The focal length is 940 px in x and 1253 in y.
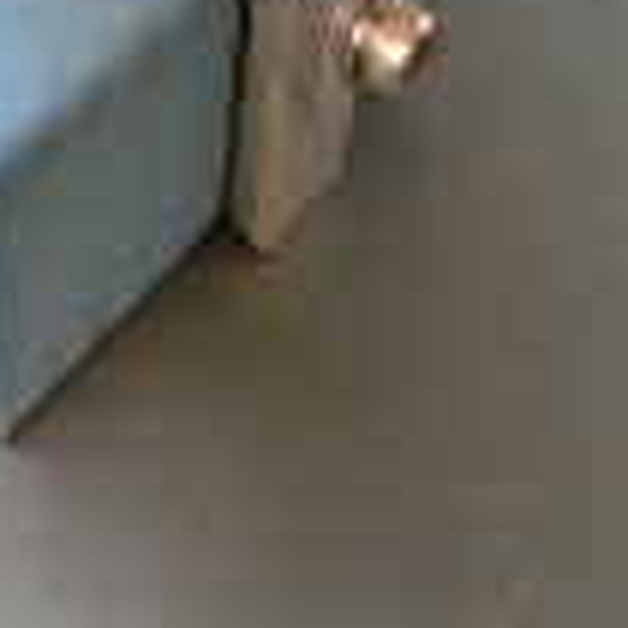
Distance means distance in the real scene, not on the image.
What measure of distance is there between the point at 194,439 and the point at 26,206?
1.40 inches

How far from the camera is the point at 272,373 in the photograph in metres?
0.13

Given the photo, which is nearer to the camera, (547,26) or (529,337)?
(529,337)

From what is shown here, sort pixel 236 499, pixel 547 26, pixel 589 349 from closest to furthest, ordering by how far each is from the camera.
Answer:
pixel 236 499 < pixel 589 349 < pixel 547 26

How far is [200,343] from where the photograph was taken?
0.437 feet

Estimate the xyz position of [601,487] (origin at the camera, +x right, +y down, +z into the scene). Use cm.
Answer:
(3.7, 1.7, 13.3)

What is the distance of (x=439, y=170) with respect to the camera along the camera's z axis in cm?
15.5

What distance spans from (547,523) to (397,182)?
1.82 inches

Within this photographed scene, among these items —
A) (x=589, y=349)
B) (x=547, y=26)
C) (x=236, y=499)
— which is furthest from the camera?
(x=547, y=26)

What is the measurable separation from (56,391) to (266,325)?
0.101 ft

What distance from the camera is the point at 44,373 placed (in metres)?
0.12

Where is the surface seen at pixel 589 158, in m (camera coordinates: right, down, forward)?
(0.043, -0.019, 0.161)

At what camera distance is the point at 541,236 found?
0.15m

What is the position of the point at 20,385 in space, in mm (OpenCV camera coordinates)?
(-38, 7, 119)

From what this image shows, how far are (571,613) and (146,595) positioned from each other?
53 millimetres

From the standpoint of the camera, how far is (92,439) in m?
0.12

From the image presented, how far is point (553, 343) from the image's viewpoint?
0.14m

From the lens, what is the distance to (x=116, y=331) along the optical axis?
0.13 metres

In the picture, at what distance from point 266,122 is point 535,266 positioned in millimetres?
46

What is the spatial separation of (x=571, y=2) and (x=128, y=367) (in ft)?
0.33

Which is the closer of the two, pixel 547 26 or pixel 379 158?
pixel 379 158

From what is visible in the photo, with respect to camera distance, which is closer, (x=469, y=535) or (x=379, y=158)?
(x=469, y=535)

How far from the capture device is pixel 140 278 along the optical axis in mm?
132
